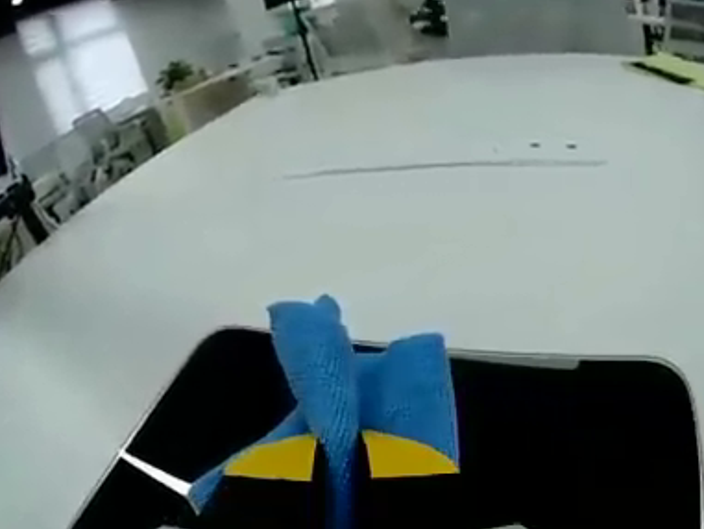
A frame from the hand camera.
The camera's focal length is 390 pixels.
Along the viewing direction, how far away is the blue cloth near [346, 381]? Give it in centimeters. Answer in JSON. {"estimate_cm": 11.2}
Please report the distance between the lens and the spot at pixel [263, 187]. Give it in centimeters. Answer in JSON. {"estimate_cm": 36.8}
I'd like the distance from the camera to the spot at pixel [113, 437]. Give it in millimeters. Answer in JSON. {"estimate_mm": 154}
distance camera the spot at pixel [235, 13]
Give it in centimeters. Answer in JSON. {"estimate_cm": 458.4}
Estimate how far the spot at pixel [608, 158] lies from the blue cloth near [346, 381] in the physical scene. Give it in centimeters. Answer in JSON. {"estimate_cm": 28.5}
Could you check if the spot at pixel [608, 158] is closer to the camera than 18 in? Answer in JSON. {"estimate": true}
